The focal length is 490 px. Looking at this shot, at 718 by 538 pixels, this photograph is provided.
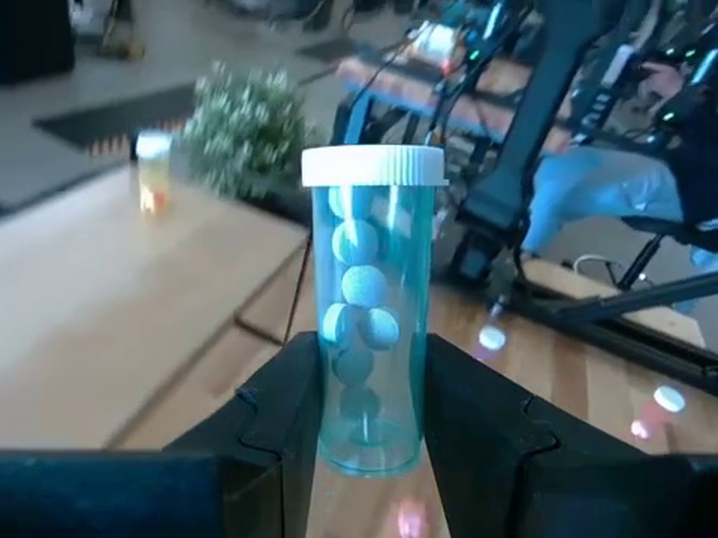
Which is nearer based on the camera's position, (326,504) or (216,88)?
(326,504)

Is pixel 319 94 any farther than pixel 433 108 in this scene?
Yes

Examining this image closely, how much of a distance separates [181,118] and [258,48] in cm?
208.0

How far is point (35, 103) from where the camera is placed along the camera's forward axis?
9.170 ft

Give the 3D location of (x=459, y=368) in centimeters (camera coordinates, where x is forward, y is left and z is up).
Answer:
(8.6, -1.8, -1.7)

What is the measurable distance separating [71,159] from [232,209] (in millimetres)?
2433

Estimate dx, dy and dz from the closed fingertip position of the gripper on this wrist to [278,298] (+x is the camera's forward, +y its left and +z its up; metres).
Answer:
(0.475, 0.102, -0.016)

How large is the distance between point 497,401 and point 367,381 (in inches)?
1.07

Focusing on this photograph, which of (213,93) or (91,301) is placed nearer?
(91,301)

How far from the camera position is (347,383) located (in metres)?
0.09

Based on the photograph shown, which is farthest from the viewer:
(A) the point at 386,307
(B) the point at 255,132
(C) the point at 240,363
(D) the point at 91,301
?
(B) the point at 255,132

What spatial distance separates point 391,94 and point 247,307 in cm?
139.3

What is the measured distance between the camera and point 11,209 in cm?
197.1

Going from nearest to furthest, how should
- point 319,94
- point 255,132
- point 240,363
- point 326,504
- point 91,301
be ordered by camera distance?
point 91,301, point 326,504, point 240,363, point 255,132, point 319,94

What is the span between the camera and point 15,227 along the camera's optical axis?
1.161 feet

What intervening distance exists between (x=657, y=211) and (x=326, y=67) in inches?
142.00

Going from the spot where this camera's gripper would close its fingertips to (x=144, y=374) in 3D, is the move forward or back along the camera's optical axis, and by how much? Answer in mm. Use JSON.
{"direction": "forward", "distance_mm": 168}

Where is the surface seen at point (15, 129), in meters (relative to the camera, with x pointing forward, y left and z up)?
(2.509, 1.865, 0.760)

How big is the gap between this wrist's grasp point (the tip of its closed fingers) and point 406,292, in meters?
0.02

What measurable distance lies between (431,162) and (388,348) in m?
0.04

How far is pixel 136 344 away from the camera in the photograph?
0.29 metres

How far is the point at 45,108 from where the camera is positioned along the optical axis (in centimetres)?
277.4

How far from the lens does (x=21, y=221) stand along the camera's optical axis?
36.0cm

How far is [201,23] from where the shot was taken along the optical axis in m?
5.04

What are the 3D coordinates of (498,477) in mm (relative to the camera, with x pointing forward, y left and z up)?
(66, -19, -28)

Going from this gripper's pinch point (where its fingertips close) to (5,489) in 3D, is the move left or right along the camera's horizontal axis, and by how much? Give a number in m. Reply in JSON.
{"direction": "left", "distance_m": 0.029}

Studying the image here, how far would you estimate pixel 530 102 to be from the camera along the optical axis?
0.59m
